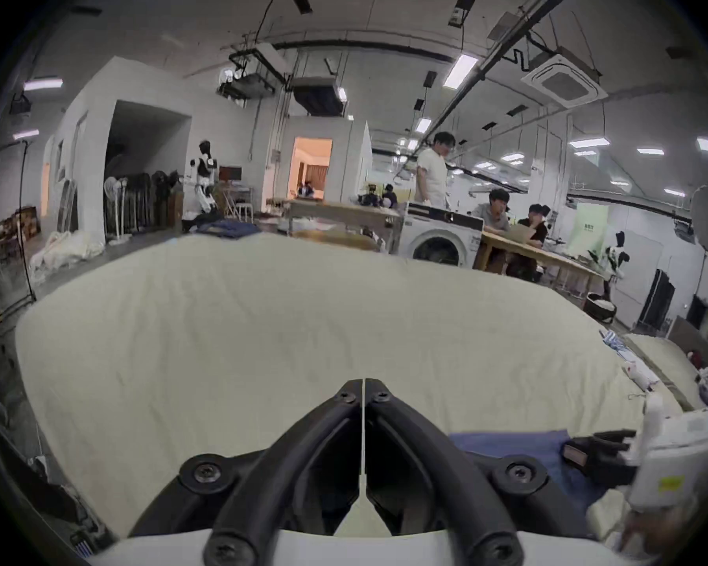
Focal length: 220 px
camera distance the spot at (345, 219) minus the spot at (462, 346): 1.219 m
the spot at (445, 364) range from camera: 0.340 m
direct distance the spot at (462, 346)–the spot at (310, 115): 7.024 m
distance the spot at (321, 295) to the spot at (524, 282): 1.145 m
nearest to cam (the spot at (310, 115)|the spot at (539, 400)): The spot at (539, 400)
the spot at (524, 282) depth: 1.018 m
